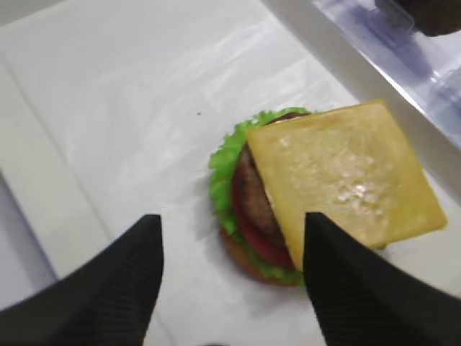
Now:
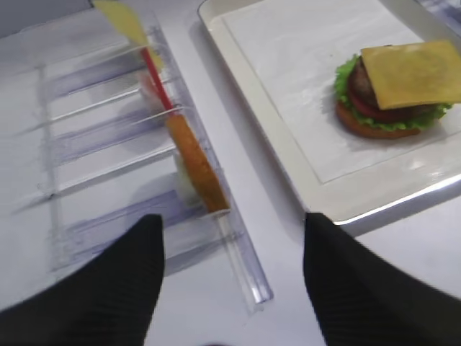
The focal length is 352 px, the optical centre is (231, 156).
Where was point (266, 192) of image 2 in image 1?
out of view
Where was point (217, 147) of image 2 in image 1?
out of view
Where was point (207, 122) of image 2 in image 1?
out of view
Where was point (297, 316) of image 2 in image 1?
out of view
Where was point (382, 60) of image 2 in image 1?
[286, 157]
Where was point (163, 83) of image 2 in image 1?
out of view
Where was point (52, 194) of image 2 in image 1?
out of view
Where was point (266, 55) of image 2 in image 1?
[86, 119]
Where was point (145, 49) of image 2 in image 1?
out of view
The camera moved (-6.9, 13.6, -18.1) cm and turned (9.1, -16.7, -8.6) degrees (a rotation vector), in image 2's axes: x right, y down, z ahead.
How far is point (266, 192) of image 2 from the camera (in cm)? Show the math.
Match in image 1: out of view, so can't triangulate
Depth by eye ~ 35.0 cm
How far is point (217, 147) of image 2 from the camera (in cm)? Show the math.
Match in image 1: out of view, so can't triangulate
Depth by eye ~ 38.7 cm
